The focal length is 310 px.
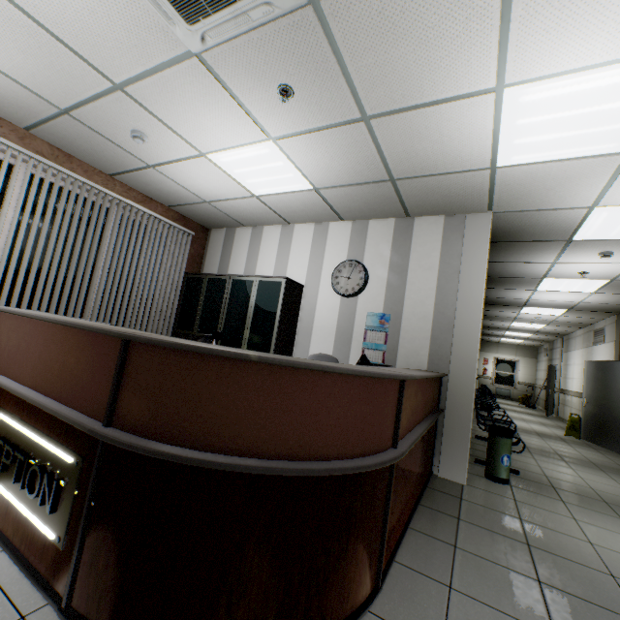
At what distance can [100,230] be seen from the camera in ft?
14.6

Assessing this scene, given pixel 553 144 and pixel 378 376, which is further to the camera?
pixel 553 144

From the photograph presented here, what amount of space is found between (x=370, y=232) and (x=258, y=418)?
3909 mm

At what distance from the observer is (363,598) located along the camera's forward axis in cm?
158

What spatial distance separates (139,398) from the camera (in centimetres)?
136

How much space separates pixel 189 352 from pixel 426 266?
3631mm

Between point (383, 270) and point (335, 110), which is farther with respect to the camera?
point (383, 270)

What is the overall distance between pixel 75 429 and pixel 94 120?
3.42 meters

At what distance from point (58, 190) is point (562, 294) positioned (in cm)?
959

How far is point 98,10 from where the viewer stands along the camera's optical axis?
2.11 m

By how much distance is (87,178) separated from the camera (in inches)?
173

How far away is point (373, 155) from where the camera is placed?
318 centimetres

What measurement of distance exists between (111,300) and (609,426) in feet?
34.6

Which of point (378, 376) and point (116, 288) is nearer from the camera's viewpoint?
point (378, 376)

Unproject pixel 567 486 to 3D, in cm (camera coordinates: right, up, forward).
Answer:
(336, -231, 405)

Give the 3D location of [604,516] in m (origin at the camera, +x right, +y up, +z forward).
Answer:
(3.10, -2.18, 3.26)

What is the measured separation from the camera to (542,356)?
16.4m

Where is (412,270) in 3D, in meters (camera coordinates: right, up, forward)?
(1.41, 0.54, 4.28)

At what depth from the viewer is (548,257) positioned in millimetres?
5008

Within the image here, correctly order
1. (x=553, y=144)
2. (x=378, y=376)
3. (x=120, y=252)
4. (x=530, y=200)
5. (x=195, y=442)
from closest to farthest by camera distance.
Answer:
(x=195, y=442) < (x=378, y=376) < (x=553, y=144) < (x=530, y=200) < (x=120, y=252)

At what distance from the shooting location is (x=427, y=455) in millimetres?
3342

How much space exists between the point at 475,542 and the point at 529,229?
3.80 metres

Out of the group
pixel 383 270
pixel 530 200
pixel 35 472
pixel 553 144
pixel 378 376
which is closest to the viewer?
pixel 378 376
